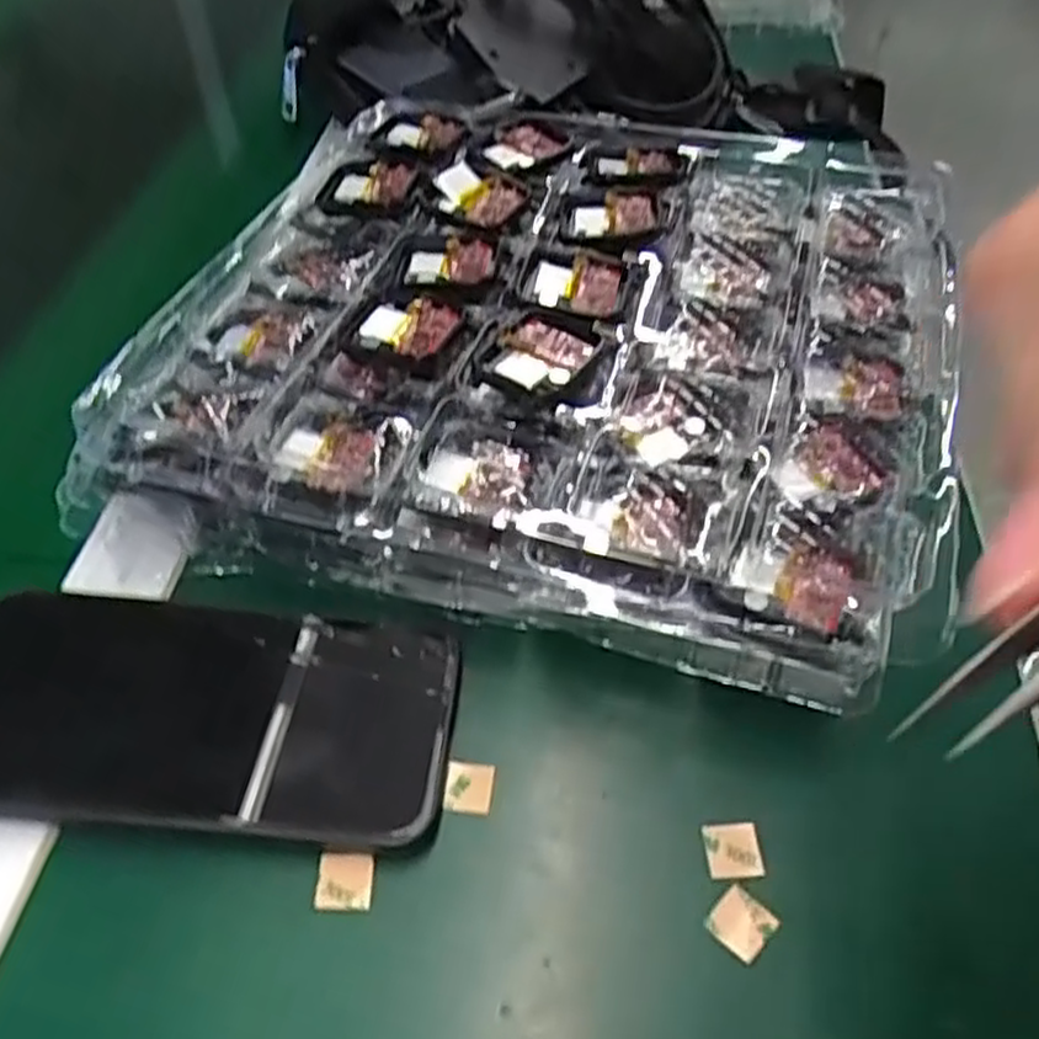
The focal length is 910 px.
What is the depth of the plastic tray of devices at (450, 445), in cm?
37.1
